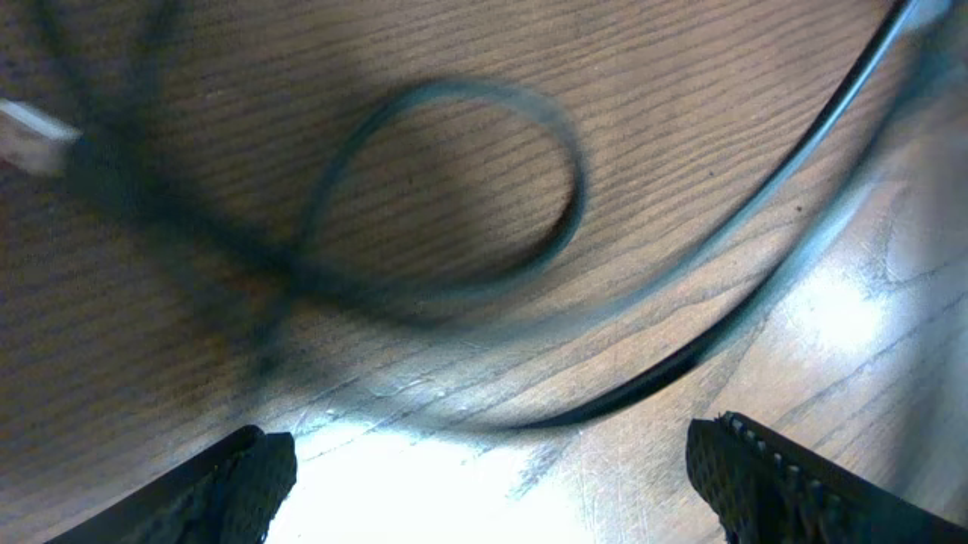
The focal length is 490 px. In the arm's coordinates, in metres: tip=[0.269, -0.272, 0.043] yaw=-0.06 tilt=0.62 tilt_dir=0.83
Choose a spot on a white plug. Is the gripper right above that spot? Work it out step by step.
White plug: pixel (38, 138)
Going straight down, the gripper lands at: (411, 390)
Error right in the picture ≈ -0.086 m
Error up in the picture ≈ 0.063 m
Picture right, in the arm's axes = (cos(yaw), sin(yaw)) = (cos(-0.06), sin(-0.06)) = (0.998, -0.060)
Picture up, in the arm's axes = (-sin(yaw), cos(yaw)) = (0.060, 0.998)
Move = error right · picture right + error up · picture up = -0.086 · (0.998, -0.060) + 0.063 · (0.060, 0.998) = (-0.082, 0.068) m
Target = tip + move = (0.269, -0.272) + (-0.082, 0.068) = (0.187, -0.204) m
Length of the move = √((-0.082)² + 0.068²) = 0.107 m
Lined up (within 0.02 m)? 0.107 ≥ 0.02, so no
